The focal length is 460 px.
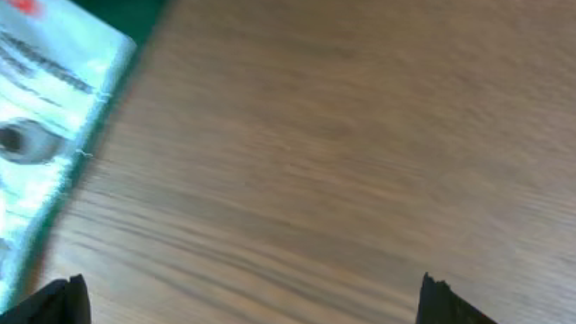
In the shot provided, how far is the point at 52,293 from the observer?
8.3cm

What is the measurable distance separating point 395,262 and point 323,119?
58 mm

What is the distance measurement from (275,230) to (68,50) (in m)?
0.115

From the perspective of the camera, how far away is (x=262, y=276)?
0.187 meters

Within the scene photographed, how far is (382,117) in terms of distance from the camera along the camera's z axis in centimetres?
16.1

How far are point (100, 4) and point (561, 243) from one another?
0.187 metres

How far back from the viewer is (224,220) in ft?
0.610

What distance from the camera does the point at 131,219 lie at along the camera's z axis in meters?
0.198

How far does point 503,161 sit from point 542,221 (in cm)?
2.3

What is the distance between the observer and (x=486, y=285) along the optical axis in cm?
16.4

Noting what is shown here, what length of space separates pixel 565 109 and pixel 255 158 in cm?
10.2

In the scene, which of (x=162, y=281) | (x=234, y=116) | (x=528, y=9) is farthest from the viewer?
(x=162, y=281)

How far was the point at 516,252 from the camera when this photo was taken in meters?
0.159

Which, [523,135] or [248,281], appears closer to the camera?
[523,135]

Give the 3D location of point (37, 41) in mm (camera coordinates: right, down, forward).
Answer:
(-107, -51, 183)

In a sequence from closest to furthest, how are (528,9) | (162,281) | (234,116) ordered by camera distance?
1. (528,9)
2. (234,116)
3. (162,281)

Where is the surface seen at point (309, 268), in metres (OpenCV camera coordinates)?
(0.008, 0.041, 0.180)

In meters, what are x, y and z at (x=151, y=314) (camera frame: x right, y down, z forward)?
(-0.063, 0.070, 0.206)

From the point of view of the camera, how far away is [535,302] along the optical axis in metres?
0.161

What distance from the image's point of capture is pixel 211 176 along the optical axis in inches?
7.20

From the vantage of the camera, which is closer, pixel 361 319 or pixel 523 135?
pixel 523 135

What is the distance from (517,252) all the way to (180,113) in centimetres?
13.0
